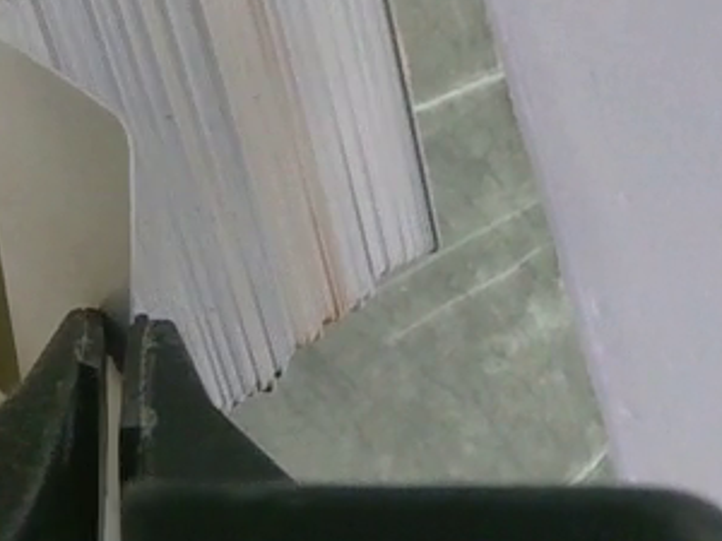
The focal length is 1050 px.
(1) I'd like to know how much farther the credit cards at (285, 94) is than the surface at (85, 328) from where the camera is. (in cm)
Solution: 3.8 centimeters
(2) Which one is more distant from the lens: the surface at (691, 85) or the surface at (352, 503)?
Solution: The surface at (691, 85)
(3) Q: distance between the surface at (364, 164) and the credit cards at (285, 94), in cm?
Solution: 2.3 centimeters
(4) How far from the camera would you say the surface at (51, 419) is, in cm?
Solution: 9.9 centimeters
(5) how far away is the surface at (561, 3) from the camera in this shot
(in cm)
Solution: 28.8 centimeters
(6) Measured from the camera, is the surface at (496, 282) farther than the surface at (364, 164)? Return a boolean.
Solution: True
